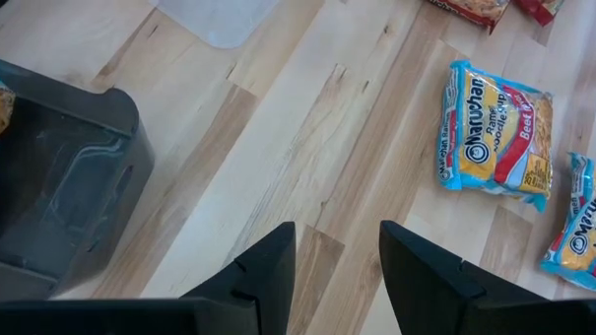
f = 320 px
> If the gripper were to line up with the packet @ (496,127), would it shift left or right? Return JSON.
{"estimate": "right"}
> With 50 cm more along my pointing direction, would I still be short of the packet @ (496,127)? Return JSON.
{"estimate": false}
